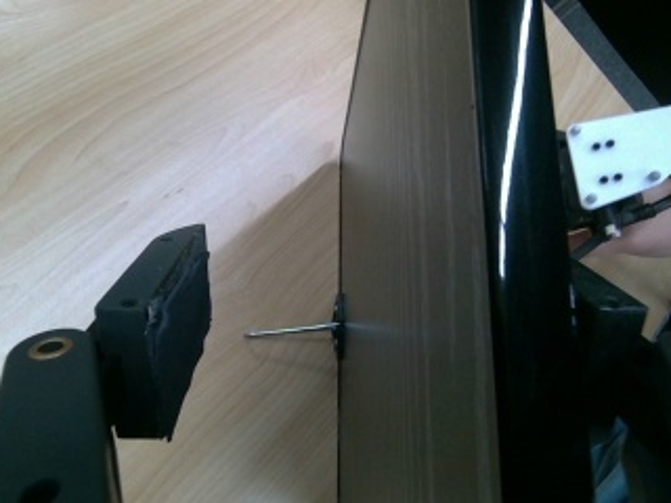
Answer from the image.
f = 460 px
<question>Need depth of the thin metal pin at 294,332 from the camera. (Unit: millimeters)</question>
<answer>348</answer>
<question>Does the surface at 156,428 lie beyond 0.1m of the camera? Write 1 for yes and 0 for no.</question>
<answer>0</answer>
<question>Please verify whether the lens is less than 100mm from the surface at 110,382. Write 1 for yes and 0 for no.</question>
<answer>1</answer>
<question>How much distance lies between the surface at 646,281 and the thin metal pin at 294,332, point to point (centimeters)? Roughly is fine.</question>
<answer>38</answer>
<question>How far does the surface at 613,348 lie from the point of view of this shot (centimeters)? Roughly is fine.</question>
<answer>7</answer>
